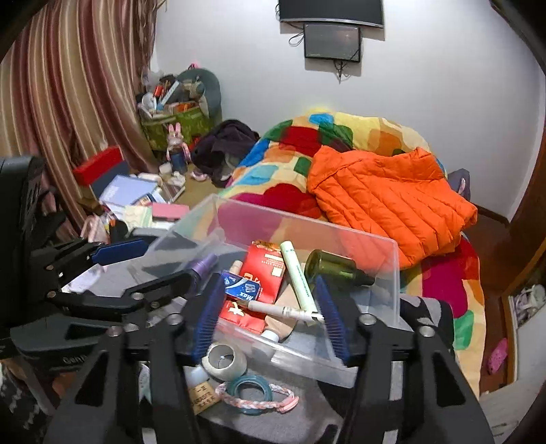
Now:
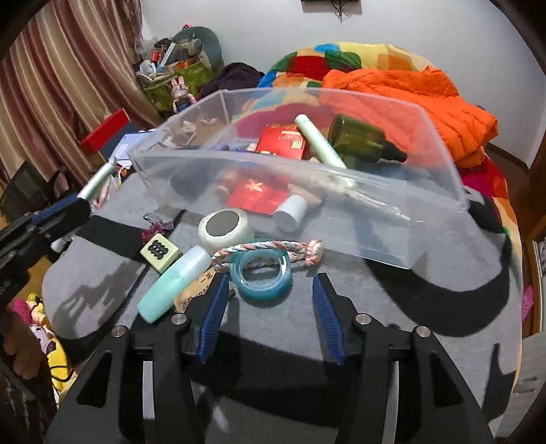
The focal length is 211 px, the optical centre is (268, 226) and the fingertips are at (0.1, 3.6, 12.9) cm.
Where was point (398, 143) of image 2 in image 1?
[368, 270]
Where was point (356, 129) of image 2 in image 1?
[331, 263]
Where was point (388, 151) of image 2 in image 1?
[358, 278]
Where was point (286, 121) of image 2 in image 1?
[270, 239]
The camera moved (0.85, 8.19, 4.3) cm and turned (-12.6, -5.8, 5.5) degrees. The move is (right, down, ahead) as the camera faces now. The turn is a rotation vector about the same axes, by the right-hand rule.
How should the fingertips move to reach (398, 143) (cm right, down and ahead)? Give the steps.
In image 1: (368, 270)
Lens distortion: too large to triangulate
Estimated depth ≈ 19.4 cm
Right of the camera ≈ 14.8 cm
Down from the camera ≈ -9.5 cm
Offset = (right, down, depth) − fingertips = (14.8, -9.5, 19.4) − (0.1, 3.6, 12.9) = (14.7, -13.1, 6.5) cm
If I closed now, would that point be between the fingertips? no
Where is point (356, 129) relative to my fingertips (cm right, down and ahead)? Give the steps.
In image 1: (331, 263)
Lens distortion: too large to triangulate
Estimated depth ≈ 17.5 cm
Right of the camera ≈ 8.4 cm
Down from the camera ≈ -9.3 cm
Offset = (right, down, depth) − fingertips = (8.4, -9.3, 17.5) − (0.1, 3.6, 12.9) = (8.3, -12.9, 4.6) cm
If I closed now, would that point be between the fingertips? no
